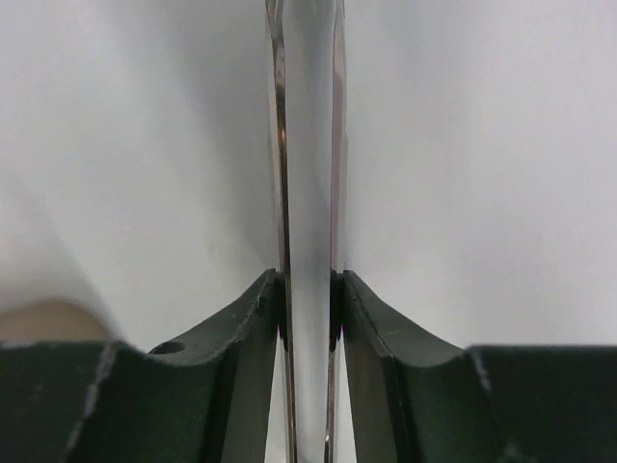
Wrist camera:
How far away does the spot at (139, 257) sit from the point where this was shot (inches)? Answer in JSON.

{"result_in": 6.1}

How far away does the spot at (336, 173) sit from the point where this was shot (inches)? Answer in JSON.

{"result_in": 5.4}

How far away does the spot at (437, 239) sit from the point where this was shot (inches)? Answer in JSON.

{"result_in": 5.8}

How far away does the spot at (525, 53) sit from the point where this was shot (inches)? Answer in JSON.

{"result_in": 4.8}

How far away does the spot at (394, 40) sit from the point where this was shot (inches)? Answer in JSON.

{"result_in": 4.8}

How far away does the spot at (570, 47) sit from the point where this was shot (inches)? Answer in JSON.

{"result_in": 4.7}

